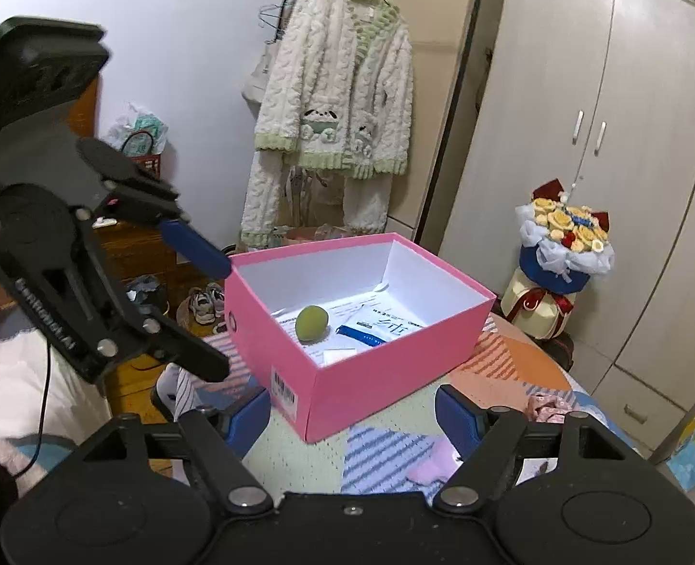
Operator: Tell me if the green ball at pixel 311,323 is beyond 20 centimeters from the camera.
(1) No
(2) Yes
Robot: 2
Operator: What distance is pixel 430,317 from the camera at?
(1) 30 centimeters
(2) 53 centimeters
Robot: 2
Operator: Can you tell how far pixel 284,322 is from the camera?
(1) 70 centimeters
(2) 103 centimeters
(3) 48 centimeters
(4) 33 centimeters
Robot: 3
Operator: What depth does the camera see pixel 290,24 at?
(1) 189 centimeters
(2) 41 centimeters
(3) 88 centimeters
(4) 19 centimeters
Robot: 3
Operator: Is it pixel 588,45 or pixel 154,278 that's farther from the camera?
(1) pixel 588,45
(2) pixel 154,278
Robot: 2
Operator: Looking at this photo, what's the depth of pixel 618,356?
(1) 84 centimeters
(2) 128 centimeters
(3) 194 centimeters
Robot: 1
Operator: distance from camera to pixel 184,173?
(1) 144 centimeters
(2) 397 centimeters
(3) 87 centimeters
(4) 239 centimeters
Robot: 1
